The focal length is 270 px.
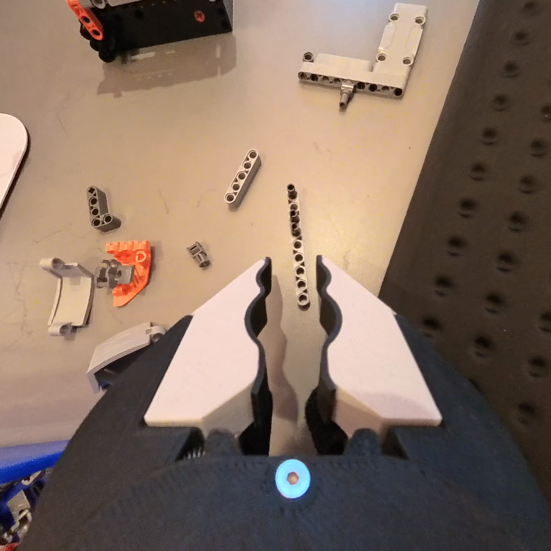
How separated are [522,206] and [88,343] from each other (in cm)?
25.7

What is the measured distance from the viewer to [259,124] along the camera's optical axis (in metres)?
0.20

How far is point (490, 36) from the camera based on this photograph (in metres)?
0.16

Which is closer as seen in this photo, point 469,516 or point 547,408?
point 469,516

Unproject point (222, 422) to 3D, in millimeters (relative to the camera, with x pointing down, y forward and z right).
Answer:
(35, 64, -12)

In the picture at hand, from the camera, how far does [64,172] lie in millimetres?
216

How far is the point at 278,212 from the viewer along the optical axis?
0.580ft

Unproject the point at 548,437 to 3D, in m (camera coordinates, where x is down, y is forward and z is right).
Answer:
(0.069, 0.105, 0.117)

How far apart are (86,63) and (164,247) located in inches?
6.89

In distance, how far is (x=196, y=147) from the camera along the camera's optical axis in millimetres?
200

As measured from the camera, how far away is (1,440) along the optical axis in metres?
0.17

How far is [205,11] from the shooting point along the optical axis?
20.6cm

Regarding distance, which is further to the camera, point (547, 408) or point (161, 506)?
point (547, 408)

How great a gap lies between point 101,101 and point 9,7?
14.9 cm

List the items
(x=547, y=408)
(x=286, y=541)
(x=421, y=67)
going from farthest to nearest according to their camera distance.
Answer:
(x=421, y=67), (x=547, y=408), (x=286, y=541)

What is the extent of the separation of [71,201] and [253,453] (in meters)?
0.21

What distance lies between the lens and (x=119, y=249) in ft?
0.58

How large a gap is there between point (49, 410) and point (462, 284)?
0.24 metres

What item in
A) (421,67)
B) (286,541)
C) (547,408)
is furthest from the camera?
(421,67)

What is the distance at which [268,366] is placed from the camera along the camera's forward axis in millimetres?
155

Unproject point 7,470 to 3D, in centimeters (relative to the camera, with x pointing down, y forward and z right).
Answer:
(6.0, 8.7, -8.1)

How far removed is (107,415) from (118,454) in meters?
0.01

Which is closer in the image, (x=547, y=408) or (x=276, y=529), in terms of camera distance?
(x=276, y=529)
